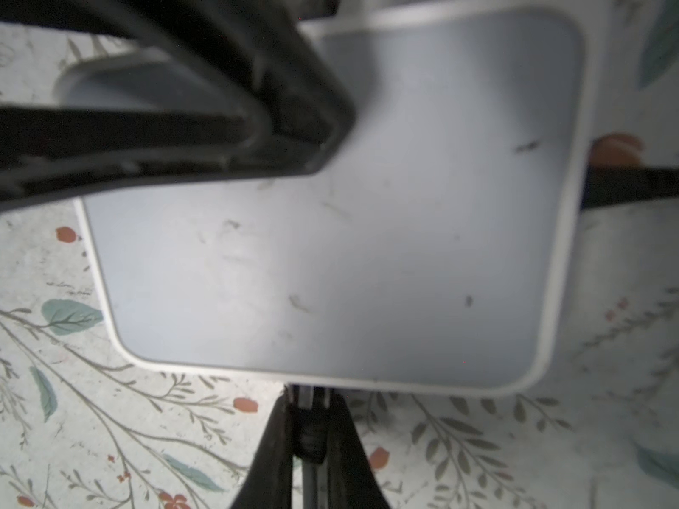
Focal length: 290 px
The range from the camera to the point at x=123, y=477 is 120 mm.
The photo places the point at x=110, y=400 at a depth of 108 mm.
The depth at the point at x=361, y=86 is 54 mm.
The actual distance between the point at x=159, y=321 and the point at x=123, y=477 is close to 101 mm.
